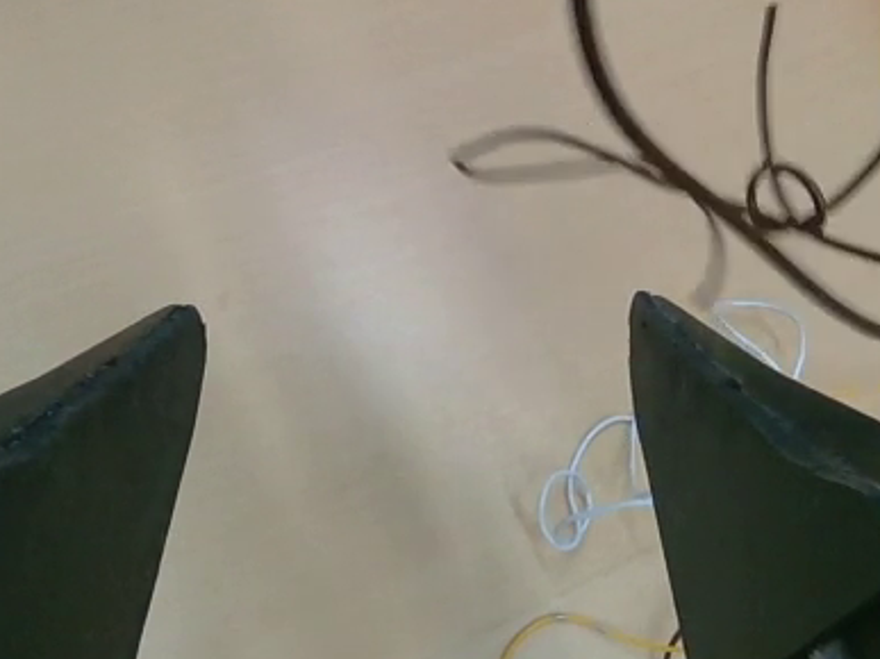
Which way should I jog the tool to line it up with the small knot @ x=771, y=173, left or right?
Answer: Right.
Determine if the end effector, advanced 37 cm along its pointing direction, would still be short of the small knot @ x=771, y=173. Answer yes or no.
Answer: No.
